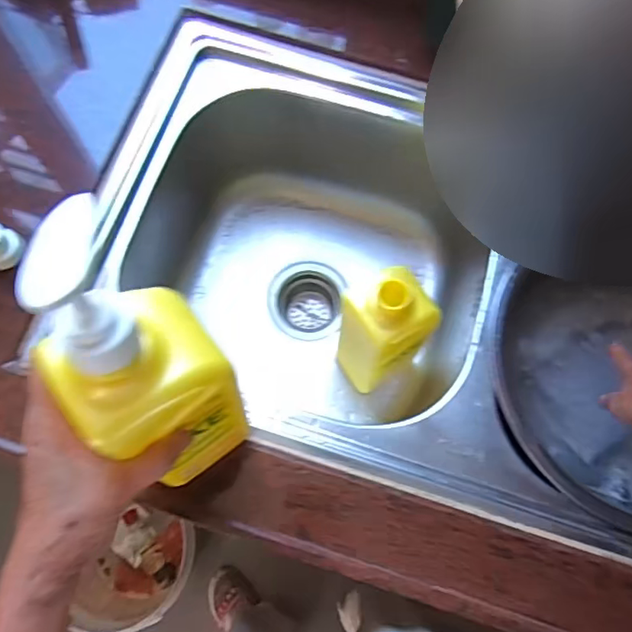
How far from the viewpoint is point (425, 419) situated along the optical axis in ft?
1.710

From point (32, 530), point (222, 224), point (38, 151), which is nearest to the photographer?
point (32, 530)

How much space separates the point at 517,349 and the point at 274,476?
31.6cm

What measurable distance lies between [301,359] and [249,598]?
626mm

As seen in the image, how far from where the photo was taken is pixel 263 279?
0.798 m

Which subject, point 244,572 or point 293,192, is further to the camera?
point 244,572

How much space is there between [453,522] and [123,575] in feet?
3.119

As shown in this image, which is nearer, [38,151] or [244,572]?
[244,572]

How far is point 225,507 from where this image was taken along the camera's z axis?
1.537 feet

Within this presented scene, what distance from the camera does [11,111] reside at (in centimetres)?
151.9

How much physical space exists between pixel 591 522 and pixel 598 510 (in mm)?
14

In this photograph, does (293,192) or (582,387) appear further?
(293,192)

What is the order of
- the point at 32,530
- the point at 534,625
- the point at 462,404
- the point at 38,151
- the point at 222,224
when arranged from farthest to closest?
1. the point at 38,151
2. the point at 222,224
3. the point at 462,404
4. the point at 534,625
5. the point at 32,530

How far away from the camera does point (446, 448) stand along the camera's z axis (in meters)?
0.507

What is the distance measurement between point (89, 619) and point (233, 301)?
60.1cm

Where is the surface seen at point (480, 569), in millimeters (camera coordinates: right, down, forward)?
(134, 207, 451)

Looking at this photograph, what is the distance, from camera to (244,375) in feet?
2.706

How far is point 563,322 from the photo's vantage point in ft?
2.074

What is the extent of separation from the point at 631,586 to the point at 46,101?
1658mm

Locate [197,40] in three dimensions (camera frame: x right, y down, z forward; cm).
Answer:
(-13.1, -30.5, 61.0)

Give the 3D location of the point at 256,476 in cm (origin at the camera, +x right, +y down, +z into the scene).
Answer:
(-5.0, 13.6, 46.9)

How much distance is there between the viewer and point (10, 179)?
209.9 centimetres

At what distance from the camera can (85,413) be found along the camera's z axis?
10.59 inches
